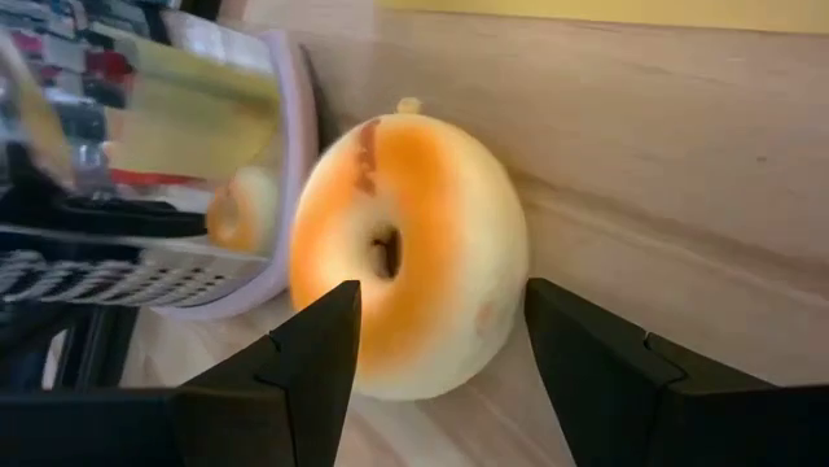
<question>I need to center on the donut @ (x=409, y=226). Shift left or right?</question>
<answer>Looks like left.</answer>
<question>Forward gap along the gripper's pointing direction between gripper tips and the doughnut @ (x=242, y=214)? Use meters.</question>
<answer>The doughnut @ (x=242, y=214) is 0.052 m ahead.</answer>
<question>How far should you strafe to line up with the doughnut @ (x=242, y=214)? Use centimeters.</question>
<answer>Looks like 7.4 cm left.</answer>
